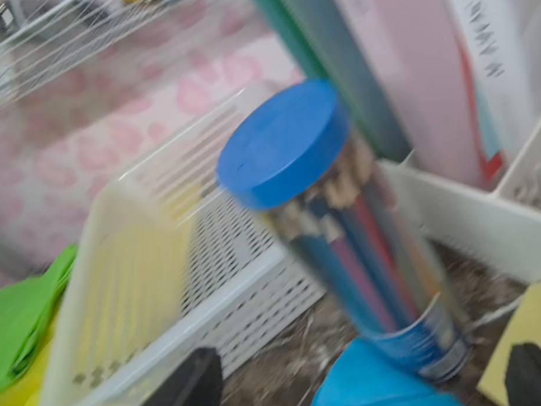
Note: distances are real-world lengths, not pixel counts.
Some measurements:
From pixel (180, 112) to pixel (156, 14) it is 248 millimetres.
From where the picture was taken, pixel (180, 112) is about 636 millimetres away.
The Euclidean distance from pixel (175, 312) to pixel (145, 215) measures 155 millimetres.
